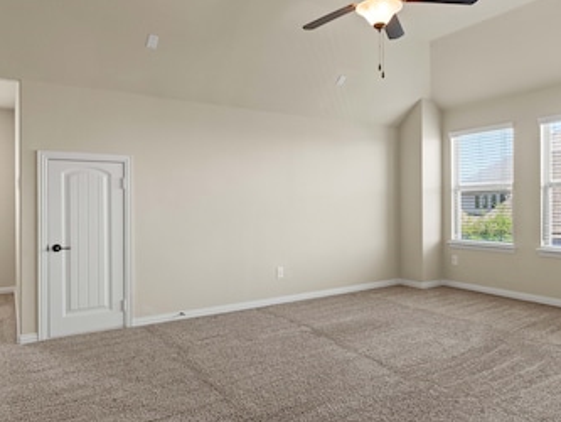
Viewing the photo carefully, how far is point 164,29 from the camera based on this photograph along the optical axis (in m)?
4.39

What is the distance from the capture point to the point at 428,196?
6799mm

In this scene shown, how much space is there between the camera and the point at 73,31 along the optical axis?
4224 millimetres

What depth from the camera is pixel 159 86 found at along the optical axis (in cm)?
511

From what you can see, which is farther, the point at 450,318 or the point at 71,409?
the point at 450,318

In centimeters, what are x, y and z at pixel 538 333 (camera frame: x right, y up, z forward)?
(257, -121, 445)

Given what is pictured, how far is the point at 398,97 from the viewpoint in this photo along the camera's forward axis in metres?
6.43

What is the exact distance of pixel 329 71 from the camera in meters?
5.55

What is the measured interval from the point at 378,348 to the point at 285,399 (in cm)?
131

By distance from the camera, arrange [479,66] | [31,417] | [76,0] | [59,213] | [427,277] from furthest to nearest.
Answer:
[427,277]
[479,66]
[59,213]
[76,0]
[31,417]

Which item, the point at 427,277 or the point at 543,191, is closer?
the point at 543,191

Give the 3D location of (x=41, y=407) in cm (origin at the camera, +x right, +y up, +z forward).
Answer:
(-155, -128, 314)

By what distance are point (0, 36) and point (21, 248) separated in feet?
6.40

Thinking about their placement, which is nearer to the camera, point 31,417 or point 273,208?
point 31,417

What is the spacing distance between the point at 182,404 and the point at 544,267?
15.7 feet

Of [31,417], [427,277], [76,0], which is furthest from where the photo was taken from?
[427,277]

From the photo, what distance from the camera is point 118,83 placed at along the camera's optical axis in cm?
493

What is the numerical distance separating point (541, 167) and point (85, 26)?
5.41 metres

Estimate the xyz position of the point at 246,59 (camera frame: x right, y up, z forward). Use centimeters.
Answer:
(-35, 165, 504)

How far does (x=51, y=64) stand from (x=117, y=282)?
2263 millimetres

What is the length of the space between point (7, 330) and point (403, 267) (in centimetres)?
526

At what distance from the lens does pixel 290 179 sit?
20.4 ft

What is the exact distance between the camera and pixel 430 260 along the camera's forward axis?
6.82 m
